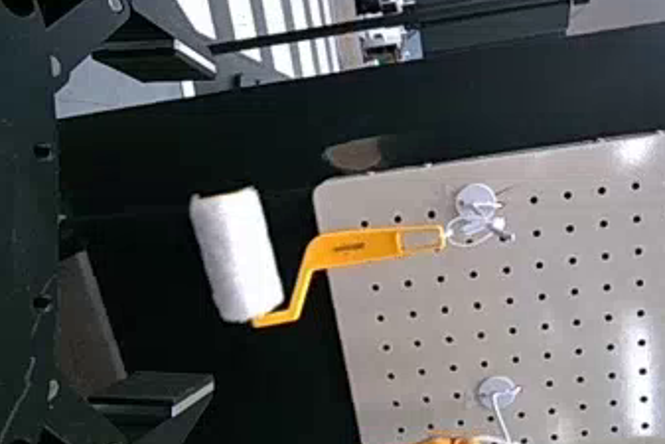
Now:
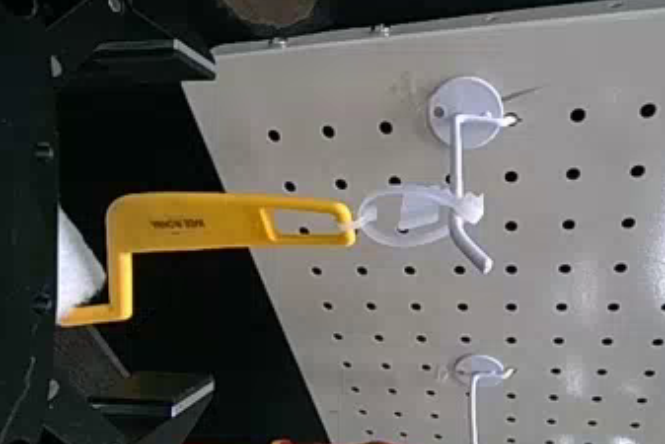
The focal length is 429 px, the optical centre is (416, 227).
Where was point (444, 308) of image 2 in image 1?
[469, 339]
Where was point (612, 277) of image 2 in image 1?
[572, 299]
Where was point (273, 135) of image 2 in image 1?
[364, 223]
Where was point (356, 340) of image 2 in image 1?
[405, 377]
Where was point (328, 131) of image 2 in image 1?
[397, 219]
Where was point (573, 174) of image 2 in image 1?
[536, 233]
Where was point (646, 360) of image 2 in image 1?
[607, 364]
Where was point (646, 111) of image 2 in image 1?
[567, 195]
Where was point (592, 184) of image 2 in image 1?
[549, 238]
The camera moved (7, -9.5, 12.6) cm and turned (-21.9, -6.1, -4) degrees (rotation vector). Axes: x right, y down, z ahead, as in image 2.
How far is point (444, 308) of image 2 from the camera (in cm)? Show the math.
In image 1: (469, 339)
Lens distortion: small
Without the rotation = (469, 339) rotated by (21.9, 6.1, 4) degrees = (512, 178)
Parallax in y = 178 - 308 = -130 px
Pixels from centre = 178 - 227 = -49 px
Depth = (focal length · move down - pixels from centre · move ahead) / parallax = (429 · (-9.5) - (-49) · 12.6) / (-130) = (-4075.5 - (-617.4)) / (-130) = -3458.1 / (-130) = 26.6 cm
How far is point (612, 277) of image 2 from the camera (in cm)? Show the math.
In image 1: (572, 299)
Lens distortion: small
Without the rotation = (572, 299) rotated by (21.9, 6.1, 4) degrees = (627, 145)
Parallax in y = 145 - 277 = -132 px
Pixels from centre = 145 - 227 = -82 px
Depth = (focal length · move down - pixels from centre · move ahead) / parallax = (429 · (-9.5) - (-82) · 12.6) / (-132) = (-4075.5 - (-1033.2)) / (-132) = -3042.3 / (-132) = 23.0 cm
